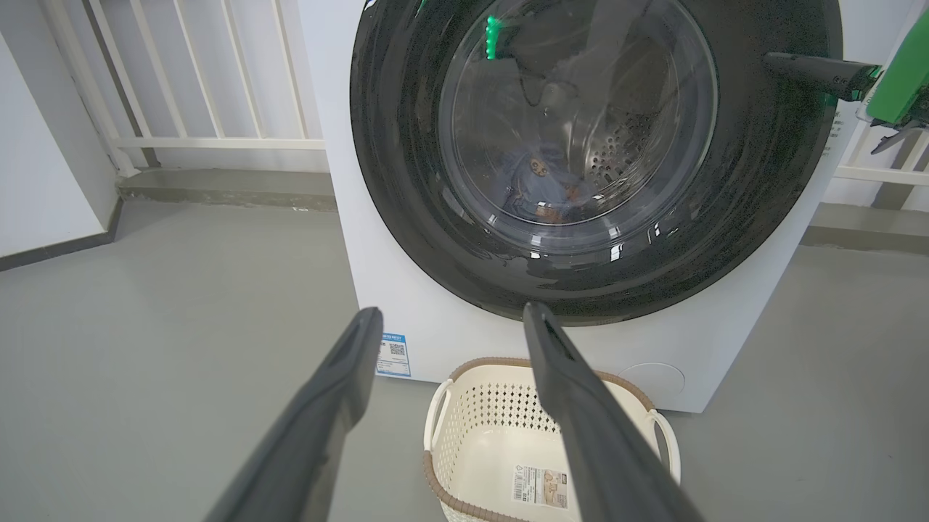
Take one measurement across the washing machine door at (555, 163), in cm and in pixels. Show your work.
Actual span ≈ 43.8 cm
Opposite edges: (359, 163), (816, 163)
Apparent span = 816 − 359 = 457 px
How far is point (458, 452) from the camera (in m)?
0.517
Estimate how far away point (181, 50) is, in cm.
112.1
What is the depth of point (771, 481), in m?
0.471
